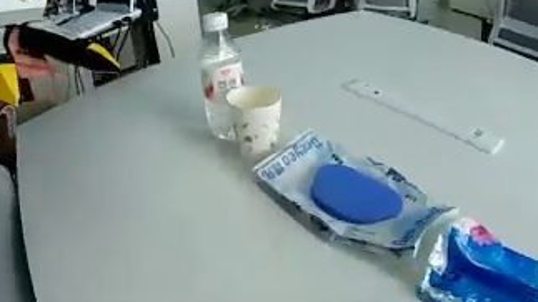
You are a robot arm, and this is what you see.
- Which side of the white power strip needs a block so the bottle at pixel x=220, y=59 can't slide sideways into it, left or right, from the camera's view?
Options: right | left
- left
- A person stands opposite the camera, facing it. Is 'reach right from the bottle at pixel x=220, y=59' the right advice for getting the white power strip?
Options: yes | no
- no
